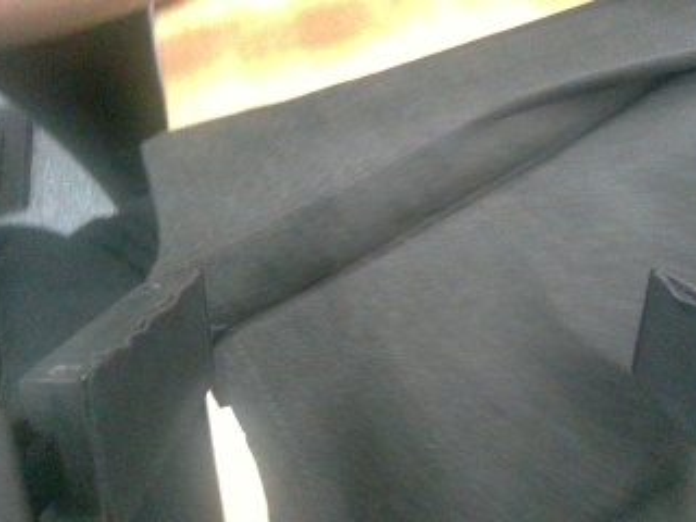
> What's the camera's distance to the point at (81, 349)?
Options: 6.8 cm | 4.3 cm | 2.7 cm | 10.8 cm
6.8 cm
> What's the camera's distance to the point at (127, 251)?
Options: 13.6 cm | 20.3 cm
20.3 cm
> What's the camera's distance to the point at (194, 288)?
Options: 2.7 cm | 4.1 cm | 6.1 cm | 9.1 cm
9.1 cm
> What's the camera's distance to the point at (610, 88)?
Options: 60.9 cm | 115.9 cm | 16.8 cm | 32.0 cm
16.8 cm
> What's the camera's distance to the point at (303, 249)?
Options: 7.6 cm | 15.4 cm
15.4 cm
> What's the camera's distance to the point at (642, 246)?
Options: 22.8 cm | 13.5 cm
13.5 cm
